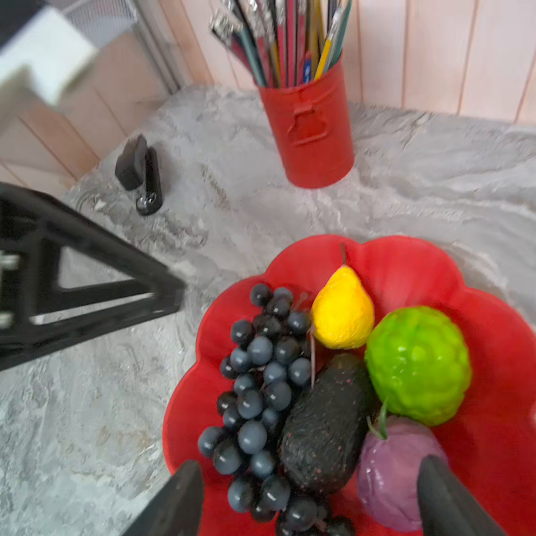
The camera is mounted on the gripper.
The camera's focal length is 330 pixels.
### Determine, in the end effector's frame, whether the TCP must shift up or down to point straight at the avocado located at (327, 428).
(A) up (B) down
B

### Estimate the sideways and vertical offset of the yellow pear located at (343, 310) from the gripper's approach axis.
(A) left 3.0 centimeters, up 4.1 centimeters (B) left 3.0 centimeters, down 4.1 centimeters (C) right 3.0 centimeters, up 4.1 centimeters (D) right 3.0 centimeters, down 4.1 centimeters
D

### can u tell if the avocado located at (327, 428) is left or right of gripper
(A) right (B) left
A

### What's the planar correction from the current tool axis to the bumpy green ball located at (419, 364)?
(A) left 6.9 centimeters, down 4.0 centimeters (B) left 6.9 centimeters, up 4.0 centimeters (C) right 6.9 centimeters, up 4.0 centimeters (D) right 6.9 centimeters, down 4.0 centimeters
D

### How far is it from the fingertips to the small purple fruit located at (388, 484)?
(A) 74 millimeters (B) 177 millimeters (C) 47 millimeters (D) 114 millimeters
D

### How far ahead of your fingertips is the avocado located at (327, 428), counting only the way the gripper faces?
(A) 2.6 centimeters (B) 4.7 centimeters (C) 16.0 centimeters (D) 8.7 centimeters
D

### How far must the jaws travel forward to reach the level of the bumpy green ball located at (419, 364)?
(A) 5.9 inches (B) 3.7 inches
B

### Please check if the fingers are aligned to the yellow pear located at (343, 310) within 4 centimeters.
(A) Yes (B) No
B

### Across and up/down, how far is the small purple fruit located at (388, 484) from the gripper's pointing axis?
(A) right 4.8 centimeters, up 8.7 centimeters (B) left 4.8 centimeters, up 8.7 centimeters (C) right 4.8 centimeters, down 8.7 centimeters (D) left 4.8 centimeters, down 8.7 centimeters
C

